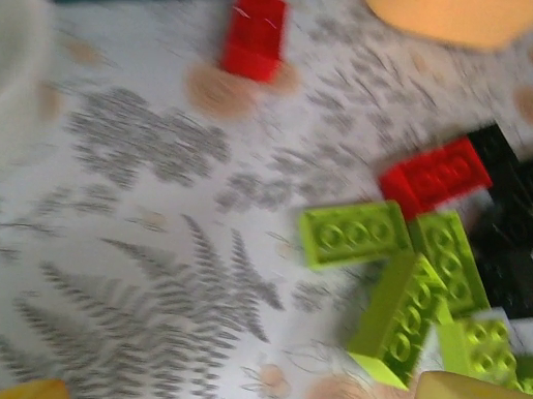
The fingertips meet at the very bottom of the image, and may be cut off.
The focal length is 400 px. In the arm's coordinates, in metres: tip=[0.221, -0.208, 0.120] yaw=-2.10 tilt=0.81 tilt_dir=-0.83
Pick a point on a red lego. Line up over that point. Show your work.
Red lego: pixel (253, 49)
Going straight down, the gripper lands at: (174, 388)
Error right in the image ≈ 0.033 m
Error up in the image ≈ 0.181 m
Image right, in the arm's axes = (cos(yaw), sin(yaw)) = (cos(-2.10), sin(-2.10)) = (-0.505, -0.863)
Image up, in the arm's axes = (-sin(yaw), cos(yaw)) = (0.863, -0.505)
Move = error right · image right + error up · image up = 0.033 · (-0.505, -0.863) + 0.181 · (0.863, -0.505) = (0.140, -0.120) m
Target = tip + move = (0.221, -0.208) + (0.140, -0.120) = (0.361, -0.328) m
Length of the move = √(0.140² + (-0.120)²) = 0.184 m
Lined up to begin with (within 0.02 m)? 0.184 ≥ 0.02, so no
